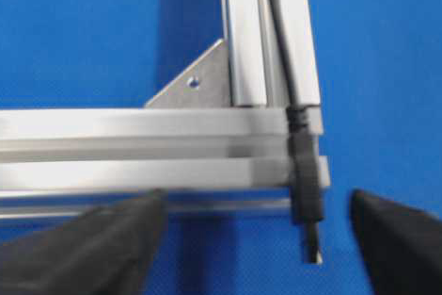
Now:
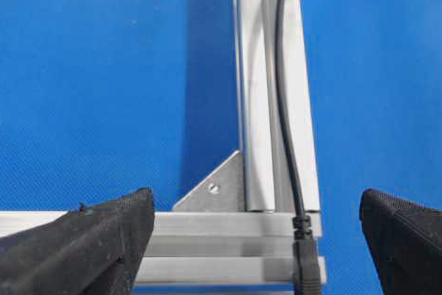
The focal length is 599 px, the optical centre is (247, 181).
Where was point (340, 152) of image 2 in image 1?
[342, 45]
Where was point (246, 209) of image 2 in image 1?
[233, 104]
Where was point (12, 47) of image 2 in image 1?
out of view
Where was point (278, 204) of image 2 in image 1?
[270, 97]
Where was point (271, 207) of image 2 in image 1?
[261, 102]
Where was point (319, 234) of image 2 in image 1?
[319, 131]
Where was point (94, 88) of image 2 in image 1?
out of view
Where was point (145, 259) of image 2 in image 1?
[113, 163]
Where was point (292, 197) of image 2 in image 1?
[286, 88]
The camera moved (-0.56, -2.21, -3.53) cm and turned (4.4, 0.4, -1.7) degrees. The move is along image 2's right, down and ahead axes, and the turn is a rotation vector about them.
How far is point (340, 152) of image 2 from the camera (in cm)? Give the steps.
Same point in image 1: (342, 45)
Lens distortion: small
Corrected for the turn = (342, 45) rotated by (-4.4, -0.4, 1.7) degrees = (340, 96)
Parallax in y = 96 - 152 = -56 px
Pixels from centre = 96 - 181 = -85 px
Depth = (focal length * move down - pixels from centre * move ahead) / parallax = (599 * (-2.21) - (-85) * (-3.53)) / (-56) = (-1323.79 - 300.05) / (-56) = -1623.84 / (-56) = 29.0 cm
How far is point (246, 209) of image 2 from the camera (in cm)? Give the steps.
Same point in image 1: (233, 104)
Lens distortion: small
Corrected for the turn = (233, 104) rotated by (-4.4, -0.4, 1.7) degrees = (231, 150)
Parallax in y = 150 - 209 = -59 px
Pixels from centre = 150 - 181 = -31 px
Depth = (focal length * move down - pixels from centre * move ahead) / parallax = (599 * (-2.21) - (-31) * (-3.53)) / (-59) = (-1323.79 - 109.43) / (-59) = -1433.22 / (-59) = 24.3 cm
